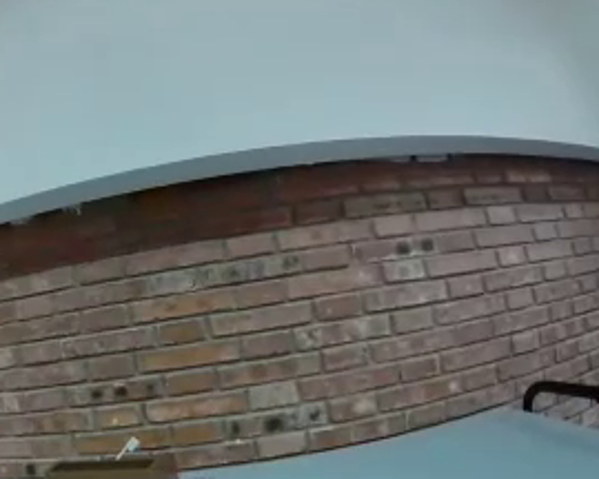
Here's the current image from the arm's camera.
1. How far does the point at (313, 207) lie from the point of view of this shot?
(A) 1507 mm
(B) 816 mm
(B) 816 mm
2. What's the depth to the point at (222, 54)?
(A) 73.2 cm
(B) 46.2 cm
(A) 73.2 cm
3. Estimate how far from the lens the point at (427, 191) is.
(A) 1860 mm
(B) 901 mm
(B) 901 mm
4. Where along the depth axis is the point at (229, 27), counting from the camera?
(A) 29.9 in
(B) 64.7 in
(A) 29.9 in
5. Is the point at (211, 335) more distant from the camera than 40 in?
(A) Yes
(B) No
(B) No
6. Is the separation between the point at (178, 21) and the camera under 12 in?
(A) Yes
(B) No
(B) No
